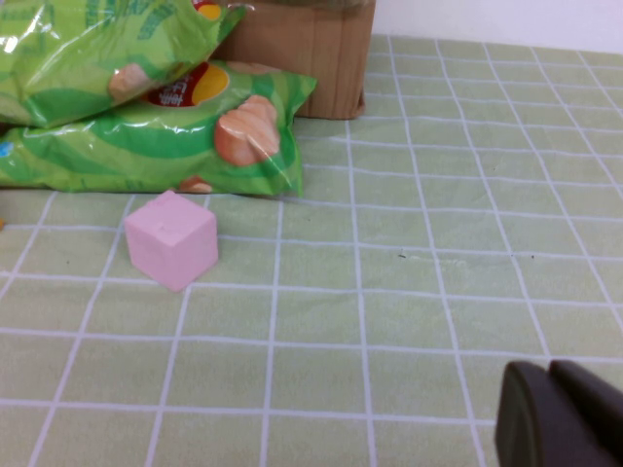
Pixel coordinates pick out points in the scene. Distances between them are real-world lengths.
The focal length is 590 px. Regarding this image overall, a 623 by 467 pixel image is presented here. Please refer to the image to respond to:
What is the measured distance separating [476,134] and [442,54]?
0.481ft

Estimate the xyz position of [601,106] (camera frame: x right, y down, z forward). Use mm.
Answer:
(257, -124, 526)

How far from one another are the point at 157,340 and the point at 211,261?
0.193ft

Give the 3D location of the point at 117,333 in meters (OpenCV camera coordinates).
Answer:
(-0.098, 0.044, 0.301)

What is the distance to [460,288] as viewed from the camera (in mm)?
342

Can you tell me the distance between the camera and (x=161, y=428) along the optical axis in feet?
0.866

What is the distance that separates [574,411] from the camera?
0.314 ft

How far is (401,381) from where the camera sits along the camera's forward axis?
0.291 metres

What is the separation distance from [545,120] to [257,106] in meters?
0.268

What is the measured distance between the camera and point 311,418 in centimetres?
27.3

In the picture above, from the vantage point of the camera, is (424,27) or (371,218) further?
(424,27)

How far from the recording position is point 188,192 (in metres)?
0.387

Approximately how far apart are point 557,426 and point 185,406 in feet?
0.690

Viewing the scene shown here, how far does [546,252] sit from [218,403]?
225mm

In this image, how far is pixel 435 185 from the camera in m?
0.417

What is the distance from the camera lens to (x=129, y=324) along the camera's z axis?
12.04 inches

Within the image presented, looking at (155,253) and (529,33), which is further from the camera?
(529,33)

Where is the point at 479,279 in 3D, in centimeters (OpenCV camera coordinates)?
(10.0, 1.9, 34.9)

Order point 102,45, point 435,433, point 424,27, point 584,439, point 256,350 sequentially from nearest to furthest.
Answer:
point 584,439 < point 435,433 < point 256,350 < point 102,45 < point 424,27

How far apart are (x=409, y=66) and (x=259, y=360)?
368 millimetres

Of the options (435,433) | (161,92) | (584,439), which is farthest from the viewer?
(161,92)

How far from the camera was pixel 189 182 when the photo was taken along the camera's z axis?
372mm
